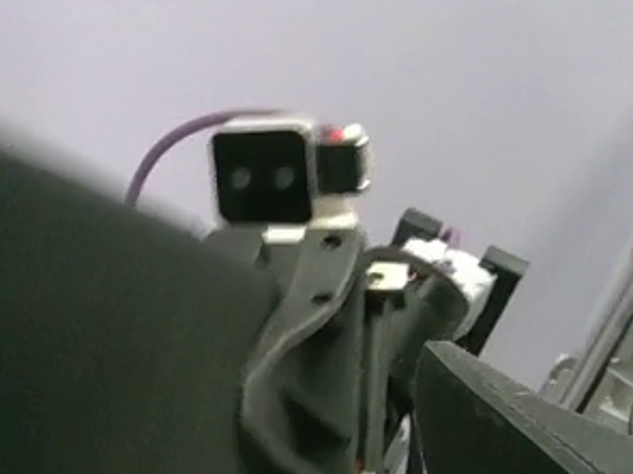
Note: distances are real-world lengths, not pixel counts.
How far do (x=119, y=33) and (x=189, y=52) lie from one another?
0.072 m

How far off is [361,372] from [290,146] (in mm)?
95

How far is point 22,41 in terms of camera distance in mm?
800

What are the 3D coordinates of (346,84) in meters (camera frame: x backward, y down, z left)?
(-0.815, -0.144, -0.026)

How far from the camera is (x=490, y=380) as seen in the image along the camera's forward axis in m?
0.123

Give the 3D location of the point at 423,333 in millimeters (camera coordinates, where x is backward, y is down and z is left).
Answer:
(-375, 42, -45)

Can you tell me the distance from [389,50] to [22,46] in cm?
35.6

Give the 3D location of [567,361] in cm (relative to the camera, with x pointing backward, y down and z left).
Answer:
(-87.0, 12.4, -24.5)

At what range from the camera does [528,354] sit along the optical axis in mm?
876

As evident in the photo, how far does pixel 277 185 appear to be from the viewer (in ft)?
1.093

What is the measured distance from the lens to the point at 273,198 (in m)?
0.334

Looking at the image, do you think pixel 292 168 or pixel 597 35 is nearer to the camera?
pixel 292 168

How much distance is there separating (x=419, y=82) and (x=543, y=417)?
72.8 centimetres

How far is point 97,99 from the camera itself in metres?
0.814

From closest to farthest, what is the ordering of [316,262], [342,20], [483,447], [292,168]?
[483,447]
[316,262]
[292,168]
[342,20]

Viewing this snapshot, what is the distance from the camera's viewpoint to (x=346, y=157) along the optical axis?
337 mm

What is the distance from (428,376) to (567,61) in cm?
72.6

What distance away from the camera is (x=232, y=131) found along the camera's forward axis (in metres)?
0.333

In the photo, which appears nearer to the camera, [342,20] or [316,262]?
[316,262]

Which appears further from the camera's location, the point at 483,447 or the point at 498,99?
the point at 498,99

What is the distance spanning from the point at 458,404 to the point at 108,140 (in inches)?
29.21

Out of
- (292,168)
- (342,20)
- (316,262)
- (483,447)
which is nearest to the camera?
(483,447)

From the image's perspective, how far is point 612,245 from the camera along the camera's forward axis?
2.799 ft
